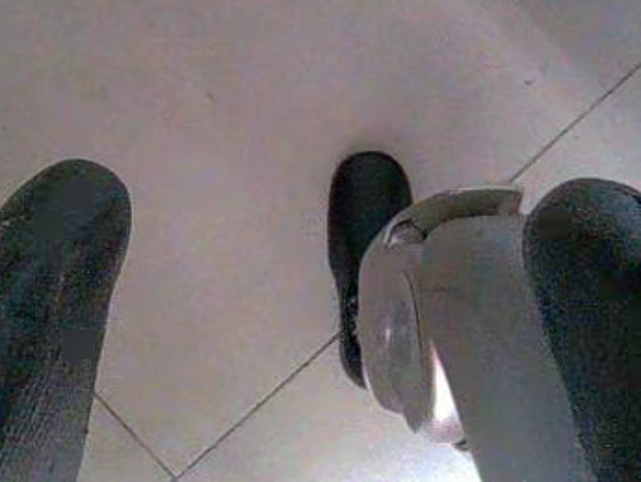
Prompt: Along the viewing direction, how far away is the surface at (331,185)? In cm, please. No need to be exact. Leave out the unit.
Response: 63

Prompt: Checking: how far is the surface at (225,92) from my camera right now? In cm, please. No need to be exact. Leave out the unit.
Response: 62

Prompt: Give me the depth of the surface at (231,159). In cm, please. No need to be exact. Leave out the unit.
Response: 63

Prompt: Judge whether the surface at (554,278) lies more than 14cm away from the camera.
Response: no

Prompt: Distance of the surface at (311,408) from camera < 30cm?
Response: no

